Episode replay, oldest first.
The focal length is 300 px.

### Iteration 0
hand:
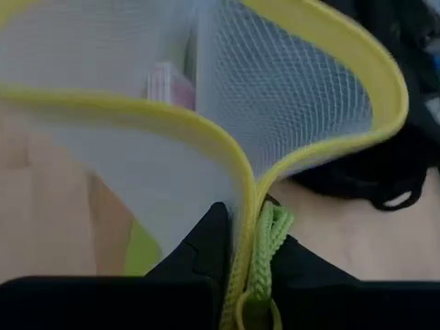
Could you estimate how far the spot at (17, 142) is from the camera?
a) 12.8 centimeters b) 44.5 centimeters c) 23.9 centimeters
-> c) 23.9 centimeters

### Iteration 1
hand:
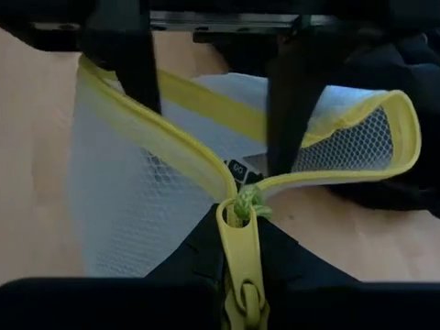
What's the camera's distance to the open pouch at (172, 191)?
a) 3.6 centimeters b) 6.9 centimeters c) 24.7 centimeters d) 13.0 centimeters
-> d) 13.0 centimeters
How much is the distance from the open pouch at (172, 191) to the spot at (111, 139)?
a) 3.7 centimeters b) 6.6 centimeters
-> a) 3.7 centimeters
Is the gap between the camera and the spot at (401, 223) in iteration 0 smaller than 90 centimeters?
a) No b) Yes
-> b) Yes
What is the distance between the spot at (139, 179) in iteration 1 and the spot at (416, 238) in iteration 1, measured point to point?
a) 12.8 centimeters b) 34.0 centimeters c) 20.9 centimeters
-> b) 34.0 centimeters
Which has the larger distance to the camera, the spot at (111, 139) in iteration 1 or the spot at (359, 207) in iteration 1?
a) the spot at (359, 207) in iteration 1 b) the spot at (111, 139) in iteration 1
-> a) the spot at (359, 207) in iteration 1
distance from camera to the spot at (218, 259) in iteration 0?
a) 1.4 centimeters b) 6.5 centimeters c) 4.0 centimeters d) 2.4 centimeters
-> b) 6.5 centimeters
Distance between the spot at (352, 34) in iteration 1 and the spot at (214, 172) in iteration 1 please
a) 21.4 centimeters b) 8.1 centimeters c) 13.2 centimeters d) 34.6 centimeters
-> b) 8.1 centimeters
